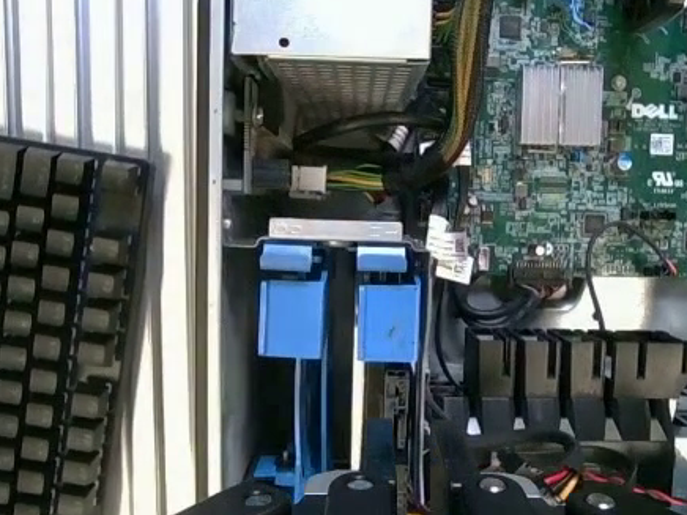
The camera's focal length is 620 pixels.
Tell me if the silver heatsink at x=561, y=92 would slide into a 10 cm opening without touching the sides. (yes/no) yes
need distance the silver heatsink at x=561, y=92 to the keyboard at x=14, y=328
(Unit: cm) roughly 32.5 cm
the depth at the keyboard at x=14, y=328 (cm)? roughly 33.7 cm
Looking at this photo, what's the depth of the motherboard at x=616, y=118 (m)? roughly 0.344 m
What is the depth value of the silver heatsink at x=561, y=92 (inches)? roughly 13.2 in
